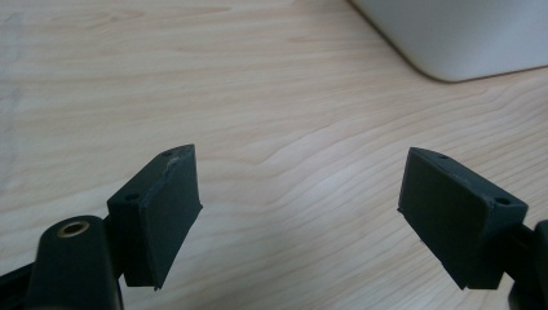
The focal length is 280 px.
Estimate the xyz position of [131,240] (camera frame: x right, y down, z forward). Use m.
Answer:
(-0.034, 0.020, 0.067)

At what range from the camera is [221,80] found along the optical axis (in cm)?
19.3

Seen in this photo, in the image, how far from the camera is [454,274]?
76 mm

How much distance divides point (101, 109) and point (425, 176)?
0.558 ft

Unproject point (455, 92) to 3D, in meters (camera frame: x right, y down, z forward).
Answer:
(0.150, -0.052, 0.230)

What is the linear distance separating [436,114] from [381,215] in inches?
4.17

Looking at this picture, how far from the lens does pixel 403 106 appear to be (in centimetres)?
20.8

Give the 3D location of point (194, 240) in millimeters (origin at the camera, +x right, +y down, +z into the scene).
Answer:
(-37, 40, 130)

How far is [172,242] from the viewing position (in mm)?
79

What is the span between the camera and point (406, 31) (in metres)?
0.231

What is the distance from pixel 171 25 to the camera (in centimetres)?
22.0

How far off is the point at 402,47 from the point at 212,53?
0.522 ft

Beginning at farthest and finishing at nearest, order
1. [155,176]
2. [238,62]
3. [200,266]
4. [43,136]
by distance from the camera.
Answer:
[238,62] → [43,136] → [200,266] → [155,176]

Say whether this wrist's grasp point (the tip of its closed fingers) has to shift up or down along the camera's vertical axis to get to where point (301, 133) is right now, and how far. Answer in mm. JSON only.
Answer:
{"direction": "up", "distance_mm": 21}

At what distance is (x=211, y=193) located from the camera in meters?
0.145

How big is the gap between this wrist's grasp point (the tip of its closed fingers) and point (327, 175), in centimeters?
5.3

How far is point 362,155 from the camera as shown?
0.175m

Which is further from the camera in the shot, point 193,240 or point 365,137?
point 365,137

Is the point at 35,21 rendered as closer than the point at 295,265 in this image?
No

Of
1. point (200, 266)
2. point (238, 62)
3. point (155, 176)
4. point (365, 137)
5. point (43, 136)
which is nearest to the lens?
point (155, 176)

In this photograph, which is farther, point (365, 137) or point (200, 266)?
point (365, 137)

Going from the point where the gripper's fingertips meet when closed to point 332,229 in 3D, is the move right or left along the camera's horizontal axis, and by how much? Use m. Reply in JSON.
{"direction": "right", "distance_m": 0.021}

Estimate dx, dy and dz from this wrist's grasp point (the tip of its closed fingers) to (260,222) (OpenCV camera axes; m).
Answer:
(-0.016, 0.026, 0.026)

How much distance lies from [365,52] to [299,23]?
2.51 inches

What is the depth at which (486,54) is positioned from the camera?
20.8 centimetres

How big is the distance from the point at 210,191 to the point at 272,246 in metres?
0.042

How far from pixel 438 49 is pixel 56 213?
0.864 ft
